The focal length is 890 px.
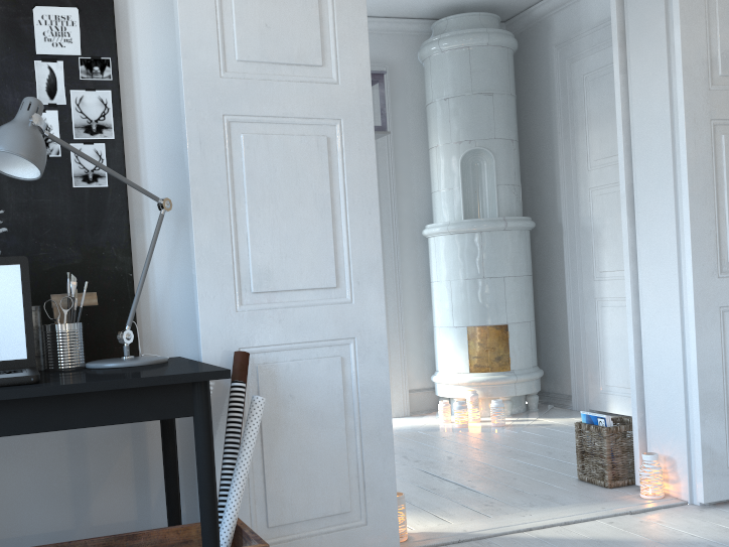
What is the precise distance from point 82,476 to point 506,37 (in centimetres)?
451

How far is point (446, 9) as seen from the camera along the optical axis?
6323 mm

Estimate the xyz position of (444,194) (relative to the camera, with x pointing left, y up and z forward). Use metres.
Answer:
(-0.54, 0.53, 6.20)

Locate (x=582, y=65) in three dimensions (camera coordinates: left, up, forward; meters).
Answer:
(-1.41, 1.34, 6.00)

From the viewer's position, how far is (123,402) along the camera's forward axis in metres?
2.04

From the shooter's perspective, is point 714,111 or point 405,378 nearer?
point 714,111

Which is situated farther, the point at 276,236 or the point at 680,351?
the point at 680,351

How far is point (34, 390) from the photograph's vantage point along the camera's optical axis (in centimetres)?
192

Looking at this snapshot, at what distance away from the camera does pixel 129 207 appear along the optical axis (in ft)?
9.11

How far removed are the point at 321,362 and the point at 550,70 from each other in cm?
418

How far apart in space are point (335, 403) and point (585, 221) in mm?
3581

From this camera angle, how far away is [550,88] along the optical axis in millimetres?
6429

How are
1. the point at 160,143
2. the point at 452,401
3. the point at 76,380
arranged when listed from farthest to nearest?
1. the point at 452,401
2. the point at 160,143
3. the point at 76,380

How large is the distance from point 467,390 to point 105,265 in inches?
148

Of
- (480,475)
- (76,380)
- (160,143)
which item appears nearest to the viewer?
(76,380)

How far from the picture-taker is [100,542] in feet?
7.88

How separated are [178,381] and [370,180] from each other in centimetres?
120

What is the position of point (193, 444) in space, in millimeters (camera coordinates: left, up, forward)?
(549, -550, 2821)

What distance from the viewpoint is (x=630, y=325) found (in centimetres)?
382

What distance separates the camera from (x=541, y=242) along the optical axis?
21.7 feet

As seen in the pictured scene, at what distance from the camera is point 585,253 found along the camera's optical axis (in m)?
6.04

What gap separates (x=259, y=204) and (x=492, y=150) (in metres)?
3.58

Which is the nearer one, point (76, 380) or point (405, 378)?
point (76, 380)
